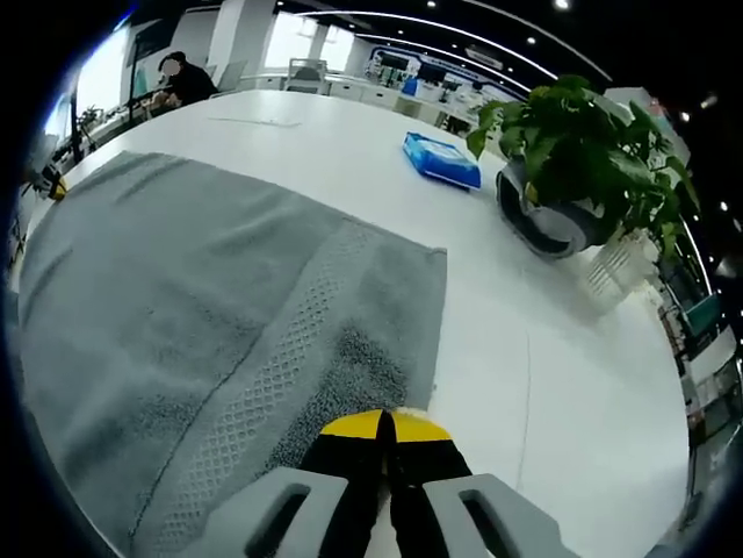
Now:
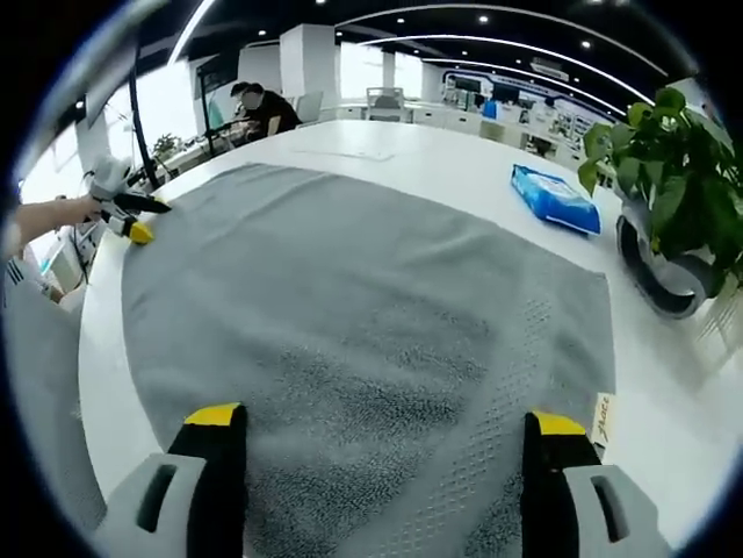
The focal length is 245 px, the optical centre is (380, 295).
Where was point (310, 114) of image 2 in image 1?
[230, 83]
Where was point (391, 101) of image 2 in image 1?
[313, 73]
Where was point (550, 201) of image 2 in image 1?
[431, 160]
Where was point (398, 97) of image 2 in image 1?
[321, 69]
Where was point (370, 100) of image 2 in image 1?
[292, 71]
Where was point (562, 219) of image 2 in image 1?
[443, 175]
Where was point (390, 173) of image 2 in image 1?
[294, 137]
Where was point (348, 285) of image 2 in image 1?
[249, 215]
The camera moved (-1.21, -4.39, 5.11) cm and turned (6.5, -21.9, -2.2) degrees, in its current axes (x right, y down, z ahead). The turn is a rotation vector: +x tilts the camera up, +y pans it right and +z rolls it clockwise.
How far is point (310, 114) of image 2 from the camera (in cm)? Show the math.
Same point in image 1: (230, 83)
Lens distortion: too large to triangulate
Depth ≈ 177.8 cm
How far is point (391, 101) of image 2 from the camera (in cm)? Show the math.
Same point in image 1: (313, 73)
Lens distortion: too large to triangulate
Depth ≈ 207.0 cm
